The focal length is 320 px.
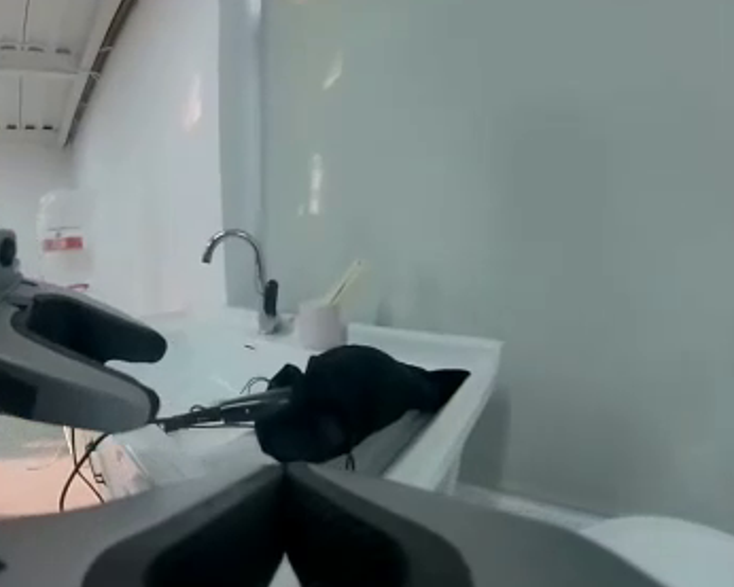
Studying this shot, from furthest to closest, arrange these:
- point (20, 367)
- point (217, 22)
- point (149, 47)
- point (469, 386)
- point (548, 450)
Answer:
point (149, 47)
point (217, 22)
point (548, 450)
point (469, 386)
point (20, 367)

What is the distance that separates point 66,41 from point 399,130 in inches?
123.86

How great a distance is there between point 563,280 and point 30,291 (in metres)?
0.762

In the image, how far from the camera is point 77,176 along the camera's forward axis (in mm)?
2526

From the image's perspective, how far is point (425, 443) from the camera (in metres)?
0.326

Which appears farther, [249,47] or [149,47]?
[149,47]

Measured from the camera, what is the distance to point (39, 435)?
1.119 meters

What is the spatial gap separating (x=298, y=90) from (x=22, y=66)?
294.7 cm

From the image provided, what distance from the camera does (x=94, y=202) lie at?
1.126 m

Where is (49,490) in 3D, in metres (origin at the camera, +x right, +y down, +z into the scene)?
(-1.307, 0.881, 0.801)

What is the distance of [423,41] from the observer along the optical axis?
688 millimetres

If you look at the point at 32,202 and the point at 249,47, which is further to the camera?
the point at 32,202

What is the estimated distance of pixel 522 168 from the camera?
2.064 ft

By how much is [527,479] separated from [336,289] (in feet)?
1.993

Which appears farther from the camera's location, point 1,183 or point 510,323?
point 1,183

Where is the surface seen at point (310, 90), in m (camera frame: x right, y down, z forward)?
(-0.143, -0.622, 0.879)

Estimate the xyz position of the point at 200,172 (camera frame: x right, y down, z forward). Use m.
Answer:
(-0.553, -0.429, 0.962)

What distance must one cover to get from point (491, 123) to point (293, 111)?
60.3cm

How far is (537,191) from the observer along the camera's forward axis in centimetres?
62.2

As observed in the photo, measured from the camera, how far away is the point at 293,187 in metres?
0.955

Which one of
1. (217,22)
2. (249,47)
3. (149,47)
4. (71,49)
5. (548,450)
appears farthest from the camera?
(71,49)

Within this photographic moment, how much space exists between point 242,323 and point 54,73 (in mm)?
3205

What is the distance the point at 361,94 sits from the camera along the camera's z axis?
0.795m
